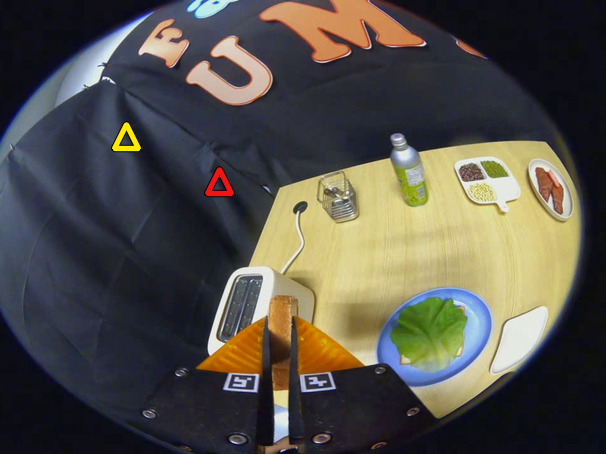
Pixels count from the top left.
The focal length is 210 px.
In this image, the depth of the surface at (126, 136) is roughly 60.0 centimeters.
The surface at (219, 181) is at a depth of 89.5 centimeters.
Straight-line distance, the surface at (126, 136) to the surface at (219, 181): 56.2 centimeters.
